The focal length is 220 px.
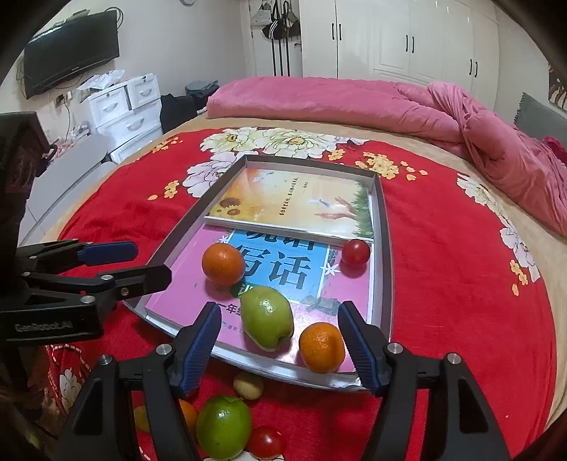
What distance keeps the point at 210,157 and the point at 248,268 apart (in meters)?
0.289

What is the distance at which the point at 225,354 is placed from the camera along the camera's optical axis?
16.0cm

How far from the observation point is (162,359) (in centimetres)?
6.4

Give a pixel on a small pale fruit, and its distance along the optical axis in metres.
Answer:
(248, 385), 0.132 metres

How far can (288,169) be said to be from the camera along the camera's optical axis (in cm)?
33.8

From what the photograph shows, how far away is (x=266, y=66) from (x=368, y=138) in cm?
306.8

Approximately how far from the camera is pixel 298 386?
0.145m

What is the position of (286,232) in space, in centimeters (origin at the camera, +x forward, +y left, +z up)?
(24.3, -0.6, 1.7)

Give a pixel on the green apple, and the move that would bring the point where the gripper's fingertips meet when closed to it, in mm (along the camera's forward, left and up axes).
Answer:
(267, 317), offset (17, 11, -12)

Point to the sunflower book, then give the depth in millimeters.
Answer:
(294, 206), 274 millimeters

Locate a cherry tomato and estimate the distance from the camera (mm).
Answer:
[355,252], 204 mm

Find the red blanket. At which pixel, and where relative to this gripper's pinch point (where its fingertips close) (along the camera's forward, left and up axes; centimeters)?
(443, 284), offset (5.9, -17.7, -0.3)

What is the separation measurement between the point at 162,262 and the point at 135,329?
0.079 meters

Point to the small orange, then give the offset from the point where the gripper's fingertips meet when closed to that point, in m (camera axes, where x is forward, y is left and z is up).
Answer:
(321, 346), offset (0.001, -0.026, -0.028)

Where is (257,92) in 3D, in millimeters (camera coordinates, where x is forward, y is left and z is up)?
(632, 87, 561)

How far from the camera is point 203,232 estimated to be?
0.259 m

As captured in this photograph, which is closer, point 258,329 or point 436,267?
point 258,329

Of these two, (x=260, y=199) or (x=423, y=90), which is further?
(x=423, y=90)

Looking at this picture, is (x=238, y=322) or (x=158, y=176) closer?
(x=238, y=322)

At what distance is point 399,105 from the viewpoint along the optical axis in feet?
1.655

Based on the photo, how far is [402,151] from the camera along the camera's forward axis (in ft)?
1.274

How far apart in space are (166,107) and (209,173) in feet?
4.560

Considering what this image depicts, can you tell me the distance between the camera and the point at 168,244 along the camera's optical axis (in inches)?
8.51
